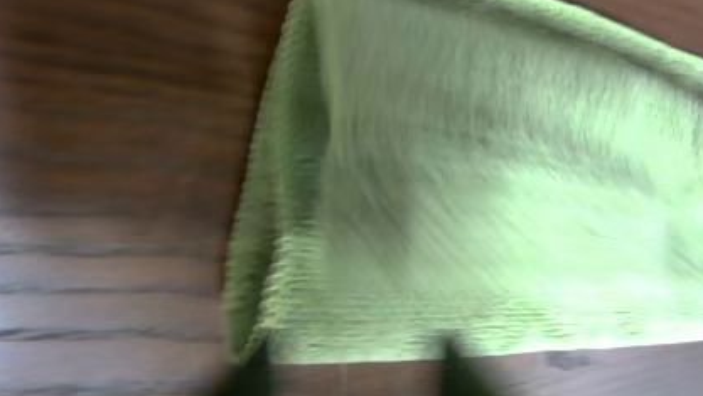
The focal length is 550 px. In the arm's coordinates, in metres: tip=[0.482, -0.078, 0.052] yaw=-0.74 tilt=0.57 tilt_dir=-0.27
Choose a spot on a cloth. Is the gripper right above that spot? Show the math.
Cloth: pixel (536, 186)
Where the gripper would land: (234, 247)
Offset right in the image ~ 0.109 m
Offset up in the image ~ 0.006 m
Image right, in the arm's axes = (cos(yaw), sin(yaw)) = (cos(-0.74), sin(-0.74)) = (0.738, -0.674)
Image up, in the arm's axes = (-sin(yaw), cos(yaw)) = (0.674, 0.738)
Move = offset right * image right + offset up * image up = 0.109 * (0.738, -0.674) + 0.006 * (0.674, 0.738) = (0.084, -0.069) m
Target = tip + move = (0.482, -0.078) + (0.084, -0.069) = (0.566, -0.147) m
Distance to move = sqrt(0.084**2 + (-0.069)**2) = 0.109 m
Lined up (within 0.02 m)? 0.109 >= 0.02, so no
